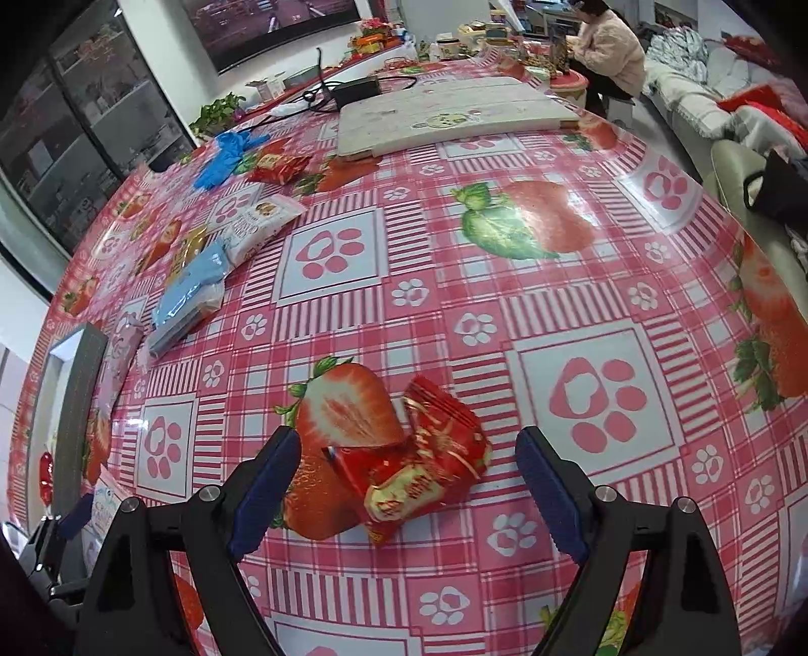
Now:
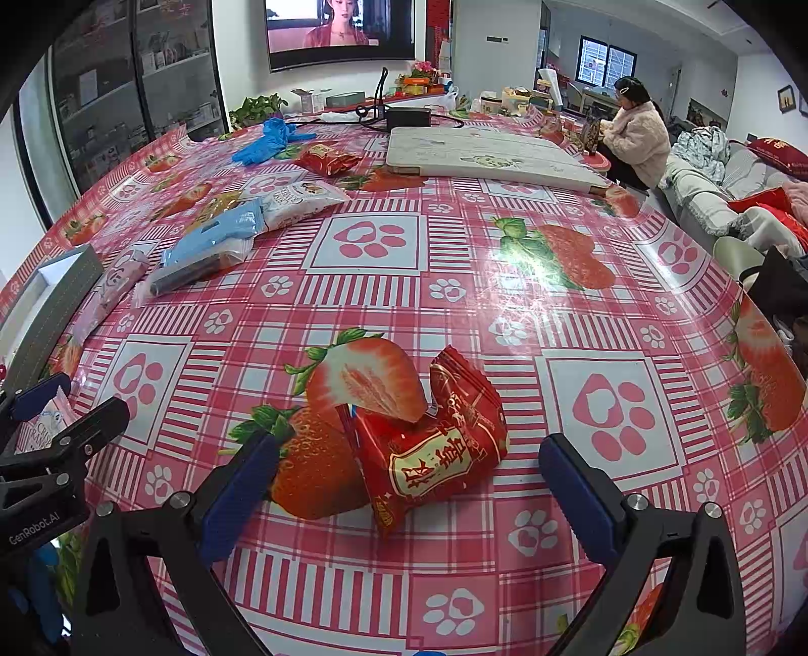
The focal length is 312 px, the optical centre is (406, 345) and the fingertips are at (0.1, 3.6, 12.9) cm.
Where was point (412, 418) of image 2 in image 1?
[389, 441]
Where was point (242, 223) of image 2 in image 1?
[210, 268]
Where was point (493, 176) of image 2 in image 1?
[451, 136]
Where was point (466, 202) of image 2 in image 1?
[424, 178]
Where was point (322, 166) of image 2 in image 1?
[275, 176]
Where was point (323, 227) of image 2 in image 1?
[285, 249]
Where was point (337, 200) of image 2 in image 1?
[293, 215]
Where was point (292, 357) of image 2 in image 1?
[279, 398]
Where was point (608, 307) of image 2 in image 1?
[588, 271]
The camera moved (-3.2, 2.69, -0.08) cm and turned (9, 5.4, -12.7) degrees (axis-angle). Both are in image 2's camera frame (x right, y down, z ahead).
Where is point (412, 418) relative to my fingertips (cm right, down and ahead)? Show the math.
In image 1: (389, 441)
Lens distortion: small
Without the rotation = (389, 441) rotated by (-9, -5.4, 12.7) degrees = (329, 489)
Shift in x = 329 - 412 = -83 px
Pixels from centre = 329 - 406 = -77 px
Depth = (focal length · move right - pixels from centre · move ahead) / shift = (312 · (-3.2) - (-77) · (-0.08)) / (-83) = (-998.4 - 6.16) / (-83) = -1004.56 / (-83) = 12.1 cm
Right of the camera = (x - centre x) · depth / focal length = (412 - 406) · 12.1 / 312 = 0.2 cm
Down from the camera = (y - centre y) · depth / focal length = (418 - 345) · 12.1 / 312 = 2.8 cm
Offset = (right, down, depth) - fingertips = (0.2, 2.8, 12.1) - (0.1, 3.6, 12.9) = (0.1, -0.8, -0.8) cm
Between the fingers? yes
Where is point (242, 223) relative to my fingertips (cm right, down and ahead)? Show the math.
In image 1: (210, 268)
Lens distortion: too large to triangulate
Depth by eye ≈ 18.4 cm
Right of the camera ≈ -11.5 cm
Down from the camera ≈ -8.5 cm
Offset = (right, down, depth) - fingertips = (-11.5, -8.5, 18.4) - (0.1, 3.6, 12.9) = (-11.6, -12.1, 5.5) cm
Between the fingers? no
